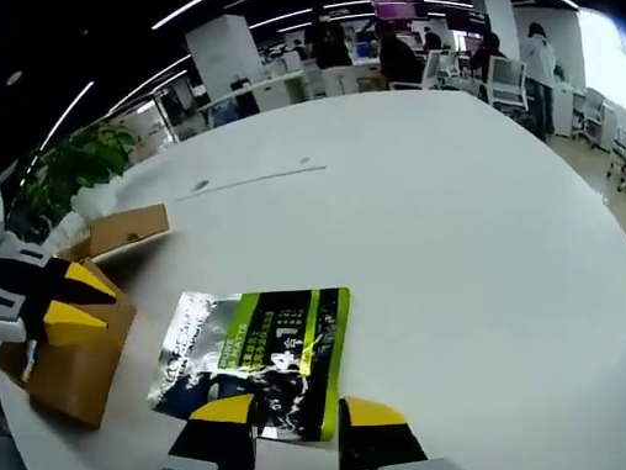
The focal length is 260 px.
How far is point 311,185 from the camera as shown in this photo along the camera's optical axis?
0.346 meters

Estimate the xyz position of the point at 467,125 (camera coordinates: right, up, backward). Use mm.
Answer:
(311, 234, -430)

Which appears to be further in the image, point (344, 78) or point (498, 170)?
point (344, 78)

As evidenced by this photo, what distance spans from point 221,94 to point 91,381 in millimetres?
5500

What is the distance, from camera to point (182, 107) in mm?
4736

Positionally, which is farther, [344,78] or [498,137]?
[344,78]

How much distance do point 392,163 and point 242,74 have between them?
5.208 meters

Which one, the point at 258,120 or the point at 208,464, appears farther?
the point at 258,120

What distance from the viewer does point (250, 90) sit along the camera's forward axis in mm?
2735

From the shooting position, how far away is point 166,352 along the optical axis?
0.616 ft

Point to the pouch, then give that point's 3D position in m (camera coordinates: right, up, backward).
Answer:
(255, 347), at (-0.042, -0.081, -0.174)

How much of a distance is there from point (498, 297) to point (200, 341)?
9.63 inches

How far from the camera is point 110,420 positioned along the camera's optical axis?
138 mm

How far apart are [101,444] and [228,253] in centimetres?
24.8

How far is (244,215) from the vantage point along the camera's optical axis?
33.2cm

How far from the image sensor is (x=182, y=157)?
2.482ft

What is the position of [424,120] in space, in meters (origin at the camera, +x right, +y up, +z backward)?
(0.234, 0.249, -0.479)

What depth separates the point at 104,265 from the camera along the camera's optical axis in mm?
362
